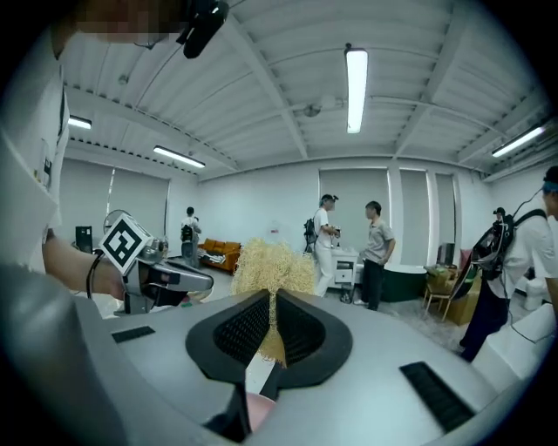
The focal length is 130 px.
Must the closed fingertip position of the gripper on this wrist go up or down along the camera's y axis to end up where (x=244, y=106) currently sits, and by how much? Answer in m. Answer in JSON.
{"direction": "up", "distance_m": 1.662}

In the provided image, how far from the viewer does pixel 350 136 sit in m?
1.942

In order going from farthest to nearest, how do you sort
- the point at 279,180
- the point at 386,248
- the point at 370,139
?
the point at 279,180, the point at 370,139, the point at 386,248

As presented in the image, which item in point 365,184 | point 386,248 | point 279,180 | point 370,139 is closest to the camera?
point 386,248

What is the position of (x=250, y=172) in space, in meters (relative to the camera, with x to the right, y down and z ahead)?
(-0.730, -1.312, 3.186)

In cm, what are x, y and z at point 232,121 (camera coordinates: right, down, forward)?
(-73.1, -160.4, 168.1)

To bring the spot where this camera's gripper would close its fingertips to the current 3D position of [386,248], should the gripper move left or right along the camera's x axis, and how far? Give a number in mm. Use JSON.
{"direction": "right", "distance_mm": 1382}

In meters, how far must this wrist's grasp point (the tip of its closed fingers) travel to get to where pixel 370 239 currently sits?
1.908

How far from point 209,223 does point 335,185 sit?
136.73 inches

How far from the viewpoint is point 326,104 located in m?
1.118

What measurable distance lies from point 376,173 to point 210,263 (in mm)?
4202

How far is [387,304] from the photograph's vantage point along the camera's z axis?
1.572m

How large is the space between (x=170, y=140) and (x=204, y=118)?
968 mm

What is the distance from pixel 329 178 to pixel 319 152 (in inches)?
23.25

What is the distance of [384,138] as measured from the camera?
5.738 ft

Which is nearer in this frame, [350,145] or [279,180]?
[350,145]

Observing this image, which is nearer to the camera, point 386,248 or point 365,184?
point 386,248

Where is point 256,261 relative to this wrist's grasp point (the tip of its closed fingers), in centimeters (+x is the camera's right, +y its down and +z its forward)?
(-1.3, -2.0, 0.7)

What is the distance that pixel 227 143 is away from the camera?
7.384 feet

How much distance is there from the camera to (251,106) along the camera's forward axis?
1.424 metres

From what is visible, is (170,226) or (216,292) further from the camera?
(170,226)

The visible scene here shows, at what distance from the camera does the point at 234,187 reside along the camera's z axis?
333.9cm

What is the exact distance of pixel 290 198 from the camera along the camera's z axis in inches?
112.36

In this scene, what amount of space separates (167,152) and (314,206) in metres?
2.973

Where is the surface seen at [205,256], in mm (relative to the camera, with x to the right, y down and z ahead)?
(-1816, 791, 2944)

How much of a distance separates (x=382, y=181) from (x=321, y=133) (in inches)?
62.75

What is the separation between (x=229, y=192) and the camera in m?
3.392
